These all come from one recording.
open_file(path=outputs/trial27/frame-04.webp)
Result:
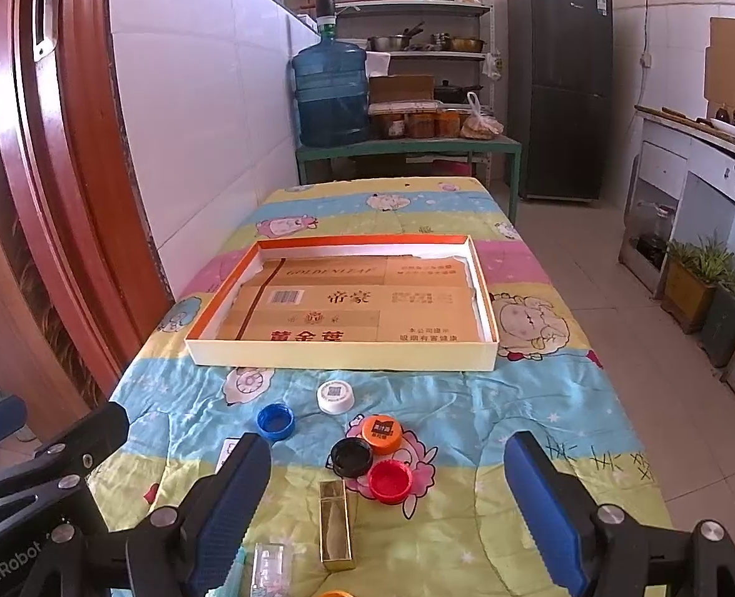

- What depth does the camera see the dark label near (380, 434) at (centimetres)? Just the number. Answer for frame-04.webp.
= 26.9
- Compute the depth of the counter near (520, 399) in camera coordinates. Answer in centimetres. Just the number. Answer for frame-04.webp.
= 29.8
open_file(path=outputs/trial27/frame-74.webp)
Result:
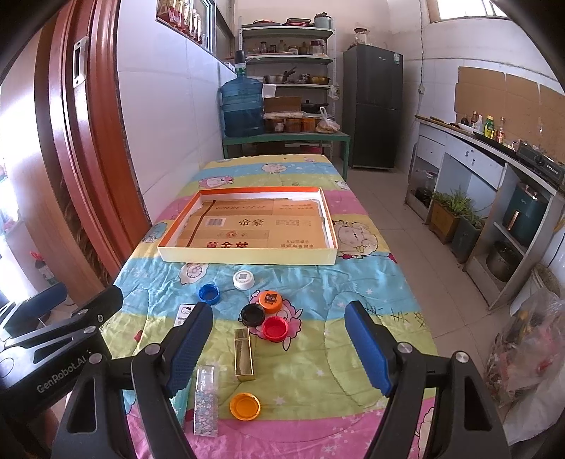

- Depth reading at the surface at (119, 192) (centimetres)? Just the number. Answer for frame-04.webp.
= 37.1
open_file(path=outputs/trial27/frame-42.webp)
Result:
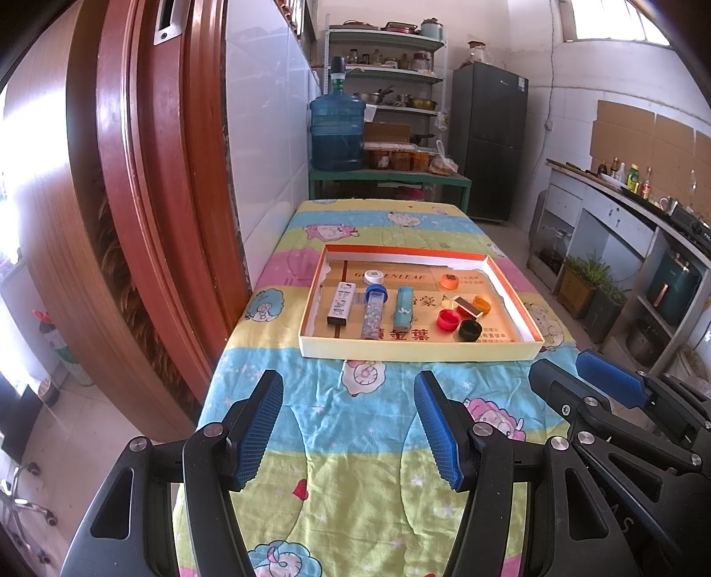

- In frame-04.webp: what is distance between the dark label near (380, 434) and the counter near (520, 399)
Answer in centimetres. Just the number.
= 12.4
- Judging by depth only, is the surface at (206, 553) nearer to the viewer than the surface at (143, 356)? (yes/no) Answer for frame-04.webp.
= yes
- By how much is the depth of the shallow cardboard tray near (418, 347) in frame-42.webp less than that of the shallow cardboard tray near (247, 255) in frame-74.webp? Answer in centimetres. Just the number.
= 4.3
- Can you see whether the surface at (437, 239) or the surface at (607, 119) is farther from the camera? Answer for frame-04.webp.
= surface at (607, 119)
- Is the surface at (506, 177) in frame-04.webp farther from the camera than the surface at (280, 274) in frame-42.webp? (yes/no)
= yes
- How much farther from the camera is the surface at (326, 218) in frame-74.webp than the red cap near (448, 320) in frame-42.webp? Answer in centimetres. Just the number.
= 5.8
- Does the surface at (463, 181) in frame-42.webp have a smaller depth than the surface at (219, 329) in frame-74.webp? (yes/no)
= no
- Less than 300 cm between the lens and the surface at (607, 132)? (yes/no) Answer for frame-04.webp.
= yes
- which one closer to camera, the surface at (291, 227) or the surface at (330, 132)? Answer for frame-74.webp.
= surface at (291, 227)
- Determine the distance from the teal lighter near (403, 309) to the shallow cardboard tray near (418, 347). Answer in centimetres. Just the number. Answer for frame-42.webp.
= 7.9
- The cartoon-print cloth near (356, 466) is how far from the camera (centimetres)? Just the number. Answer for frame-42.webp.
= 20.5
